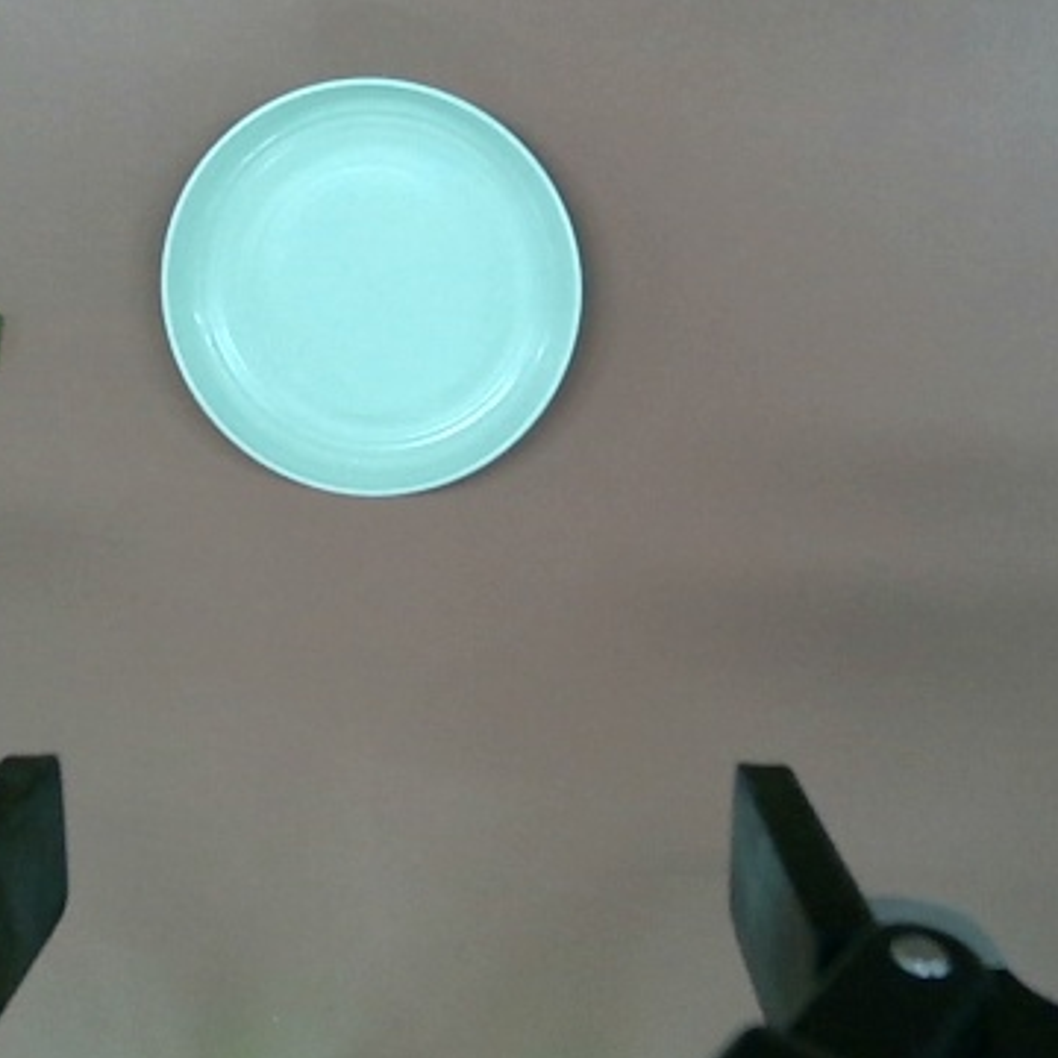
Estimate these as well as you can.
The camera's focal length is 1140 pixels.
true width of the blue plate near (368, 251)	198 mm
